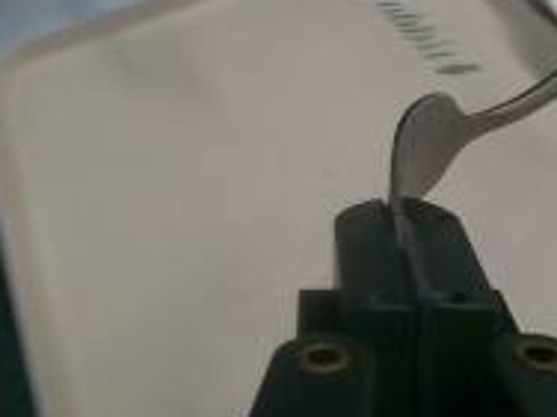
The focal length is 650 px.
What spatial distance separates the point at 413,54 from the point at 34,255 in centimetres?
19.9

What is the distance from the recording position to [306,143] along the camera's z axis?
0.955ft

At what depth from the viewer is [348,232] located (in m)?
0.113

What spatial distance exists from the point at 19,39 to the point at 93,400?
0.231m

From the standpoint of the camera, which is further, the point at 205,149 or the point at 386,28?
the point at 386,28

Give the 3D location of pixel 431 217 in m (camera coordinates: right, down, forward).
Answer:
(0.029, 0.002, 0.120)

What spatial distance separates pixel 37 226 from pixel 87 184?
28mm

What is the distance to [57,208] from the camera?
29.0 centimetres

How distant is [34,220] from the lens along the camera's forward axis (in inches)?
11.29

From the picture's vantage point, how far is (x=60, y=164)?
1.002 feet

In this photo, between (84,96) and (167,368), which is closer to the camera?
(167,368)

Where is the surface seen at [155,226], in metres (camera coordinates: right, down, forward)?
(-0.051, 0.008, 0.275)

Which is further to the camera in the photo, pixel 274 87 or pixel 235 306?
pixel 274 87

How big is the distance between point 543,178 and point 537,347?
204 mm

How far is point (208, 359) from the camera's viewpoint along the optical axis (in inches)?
9.20

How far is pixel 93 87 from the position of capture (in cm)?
33.6

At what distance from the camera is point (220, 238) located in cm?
26.6
